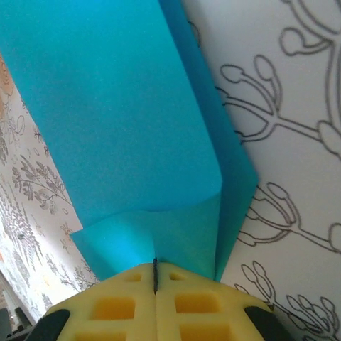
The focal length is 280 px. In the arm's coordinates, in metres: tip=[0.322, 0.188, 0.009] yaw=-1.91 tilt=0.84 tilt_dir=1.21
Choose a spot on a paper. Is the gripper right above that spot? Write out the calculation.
Paper: pixel (109, 106)
Where the gripper would land: (160, 273)
Gap right in the picture ≈ -0.019 m
Gap up in the picture ≈ 0.055 m
Picture right, in the arm's axes = (cos(yaw), sin(yaw)) = (cos(-1.91), sin(-1.91)) = (-0.333, -0.943)
Picture up, in the arm's axes = (-sin(yaw), cos(yaw)) = (0.943, -0.333)
Move = gap right * picture right + gap up * picture up = -0.019 * (-0.333, -0.943) + 0.055 * (0.943, -0.333) = (0.058, 0.000) m
New position = tip + move = (0.322, 0.188) + (0.058, 0.000) = (0.380, 0.188) m
Length of the move = sqrt(0.058^2 + 0.000^2) = 0.058 m
Lined up (within 0.02 m)? 0.058 >= 0.02, so no
